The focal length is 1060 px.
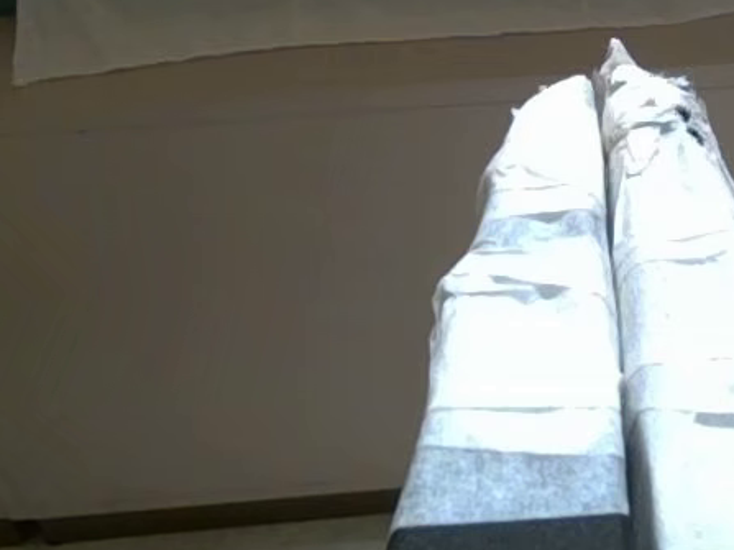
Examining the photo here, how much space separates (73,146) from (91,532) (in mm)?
388

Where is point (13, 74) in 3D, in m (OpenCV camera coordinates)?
(-0.180, -0.104, 0.562)

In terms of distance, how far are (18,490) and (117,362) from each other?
0.164 meters

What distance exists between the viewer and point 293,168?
1.870 feet

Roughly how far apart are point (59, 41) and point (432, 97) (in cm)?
19.8

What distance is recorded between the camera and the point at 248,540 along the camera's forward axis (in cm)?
83.4

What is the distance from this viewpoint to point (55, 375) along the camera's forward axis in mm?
698

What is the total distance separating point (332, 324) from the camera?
0.660 metres

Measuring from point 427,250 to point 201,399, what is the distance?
0.645 feet

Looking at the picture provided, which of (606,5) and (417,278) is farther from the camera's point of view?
(417,278)

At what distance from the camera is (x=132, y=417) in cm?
73.0

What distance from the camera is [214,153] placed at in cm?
56.4

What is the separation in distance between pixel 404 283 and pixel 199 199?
0.427 feet

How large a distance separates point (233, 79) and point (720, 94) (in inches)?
9.96

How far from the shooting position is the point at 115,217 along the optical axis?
598 millimetres

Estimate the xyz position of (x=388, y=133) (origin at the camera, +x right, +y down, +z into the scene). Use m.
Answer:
(0.012, -0.074, 0.551)

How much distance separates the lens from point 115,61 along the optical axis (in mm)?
560

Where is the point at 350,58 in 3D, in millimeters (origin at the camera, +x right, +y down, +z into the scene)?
(-8, -113, 549)

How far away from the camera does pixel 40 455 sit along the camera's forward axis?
0.760 meters
